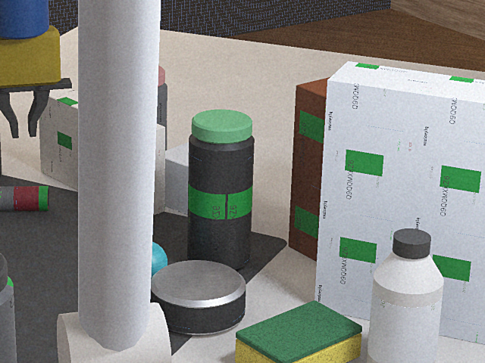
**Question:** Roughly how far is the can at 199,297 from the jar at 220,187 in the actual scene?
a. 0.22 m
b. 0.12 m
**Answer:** b

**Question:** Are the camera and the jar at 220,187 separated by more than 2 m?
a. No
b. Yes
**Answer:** a

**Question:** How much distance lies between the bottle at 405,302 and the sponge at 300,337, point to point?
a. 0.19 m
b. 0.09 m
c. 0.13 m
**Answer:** b

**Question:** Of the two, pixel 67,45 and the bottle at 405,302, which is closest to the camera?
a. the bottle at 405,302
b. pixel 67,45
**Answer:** a

